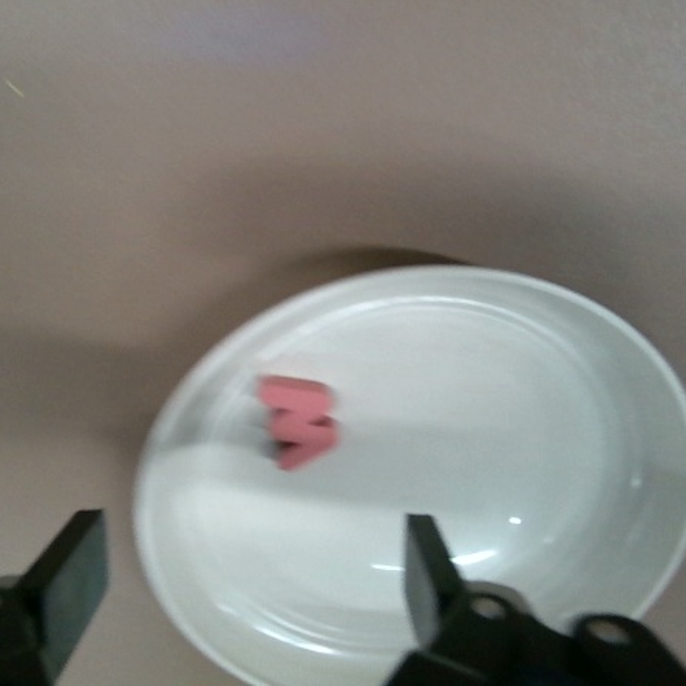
### Before approaching the beige plate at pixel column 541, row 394, how far must I move horizontally and vertically to be lined up? Reply in plain English.
About 9.8 centimeters right and 2.6 centimeters up.

### By how much should the gripper move forward to bring its tips level with the beige plate? Reply in plain English.
5.2 centimeters along the approach axis.

